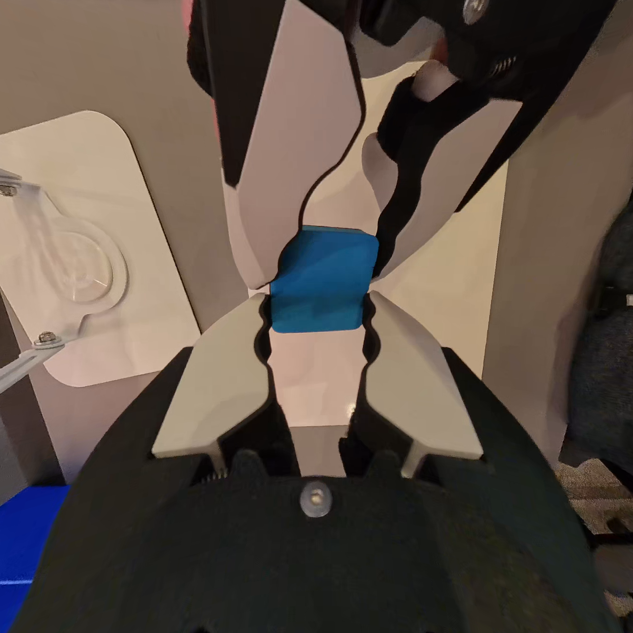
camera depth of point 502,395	27.8 cm
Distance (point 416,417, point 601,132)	30.2 cm
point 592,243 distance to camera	23.5 cm
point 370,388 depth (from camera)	7.6 cm
